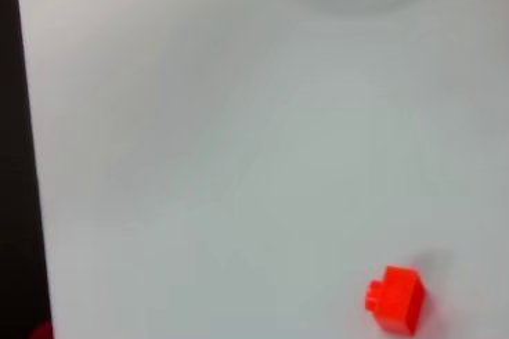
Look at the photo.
Camera-to-red block at (396, 298) range? Roughly is fine.
That's 9 inches.
